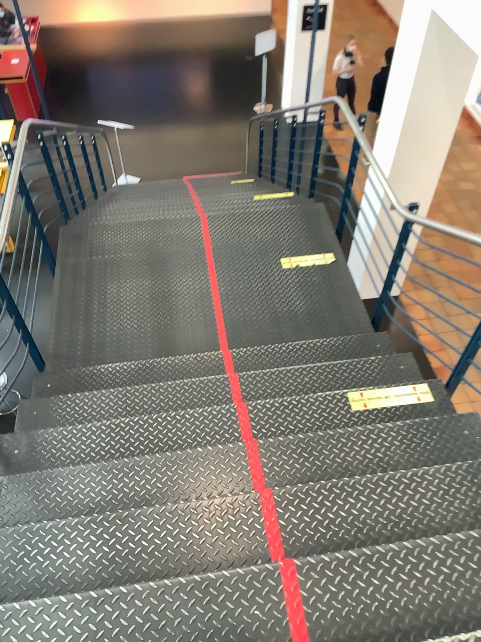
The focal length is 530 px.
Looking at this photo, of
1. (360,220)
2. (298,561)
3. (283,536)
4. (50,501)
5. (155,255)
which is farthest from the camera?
(155,255)

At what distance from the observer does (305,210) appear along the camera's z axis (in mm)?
4453

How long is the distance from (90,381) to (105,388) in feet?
0.53

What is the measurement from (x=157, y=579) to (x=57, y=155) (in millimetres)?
4014

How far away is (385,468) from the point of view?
82.0 inches

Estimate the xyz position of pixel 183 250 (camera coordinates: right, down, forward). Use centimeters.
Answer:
(-43, -49, 405)

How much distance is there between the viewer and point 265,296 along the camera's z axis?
12.4ft

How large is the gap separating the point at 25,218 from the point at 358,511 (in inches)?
107

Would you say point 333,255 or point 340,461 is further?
point 333,255

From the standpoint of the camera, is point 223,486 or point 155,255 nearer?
point 223,486

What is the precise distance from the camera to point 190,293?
375 centimetres

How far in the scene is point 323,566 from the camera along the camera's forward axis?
63.5 inches

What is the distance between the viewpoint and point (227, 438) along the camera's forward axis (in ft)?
7.74

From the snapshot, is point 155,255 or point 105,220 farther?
point 105,220

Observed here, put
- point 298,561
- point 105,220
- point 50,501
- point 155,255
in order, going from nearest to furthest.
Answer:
1. point 298,561
2. point 50,501
3. point 155,255
4. point 105,220

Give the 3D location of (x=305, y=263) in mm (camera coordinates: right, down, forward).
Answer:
(483, -372, 3867)

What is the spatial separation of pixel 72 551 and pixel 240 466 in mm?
709

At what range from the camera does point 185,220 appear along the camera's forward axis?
439cm

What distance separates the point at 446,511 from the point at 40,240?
2.97m

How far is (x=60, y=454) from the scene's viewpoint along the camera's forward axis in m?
2.36

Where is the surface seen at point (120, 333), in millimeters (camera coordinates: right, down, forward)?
(-790, 127, 3510)

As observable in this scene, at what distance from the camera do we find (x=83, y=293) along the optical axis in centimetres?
376

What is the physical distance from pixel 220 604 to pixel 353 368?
165 cm
